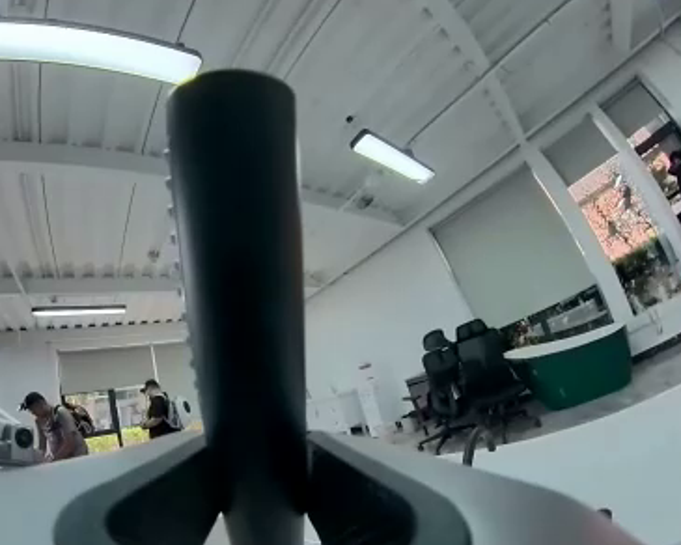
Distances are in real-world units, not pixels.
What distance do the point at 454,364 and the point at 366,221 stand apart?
206.6cm

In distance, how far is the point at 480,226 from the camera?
149.69 inches

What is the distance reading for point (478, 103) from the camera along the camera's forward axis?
2.62 metres

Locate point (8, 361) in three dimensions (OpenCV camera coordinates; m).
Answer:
(-5.181, 1.363, 2.356)

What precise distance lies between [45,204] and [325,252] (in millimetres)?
3603

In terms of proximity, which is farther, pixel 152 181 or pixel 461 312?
pixel 461 312

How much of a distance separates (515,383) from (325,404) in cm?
305.4

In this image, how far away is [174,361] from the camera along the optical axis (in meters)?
4.46

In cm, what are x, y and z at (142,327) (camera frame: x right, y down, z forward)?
(-357.2, 98.9, 421.5)

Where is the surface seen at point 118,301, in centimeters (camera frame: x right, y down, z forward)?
(-320.8, 38.6, 325.0)

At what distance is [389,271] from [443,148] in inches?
78.85

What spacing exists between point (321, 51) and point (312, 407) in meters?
4.98

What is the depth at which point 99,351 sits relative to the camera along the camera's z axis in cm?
355.4

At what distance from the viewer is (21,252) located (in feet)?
5.38

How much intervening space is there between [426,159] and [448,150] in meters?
0.29

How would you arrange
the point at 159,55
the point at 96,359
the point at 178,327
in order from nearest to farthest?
the point at 159,55 → the point at 96,359 → the point at 178,327

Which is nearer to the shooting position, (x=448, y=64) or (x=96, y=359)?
(x=448, y=64)

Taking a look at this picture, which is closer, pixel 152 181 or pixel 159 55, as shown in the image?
pixel 159 55

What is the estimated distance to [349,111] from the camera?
7.129 feet

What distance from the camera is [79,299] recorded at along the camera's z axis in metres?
2.79

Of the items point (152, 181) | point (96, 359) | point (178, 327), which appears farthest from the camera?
point (178, 327)

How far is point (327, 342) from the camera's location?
16.484ft

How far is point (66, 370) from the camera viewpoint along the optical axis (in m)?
3.05
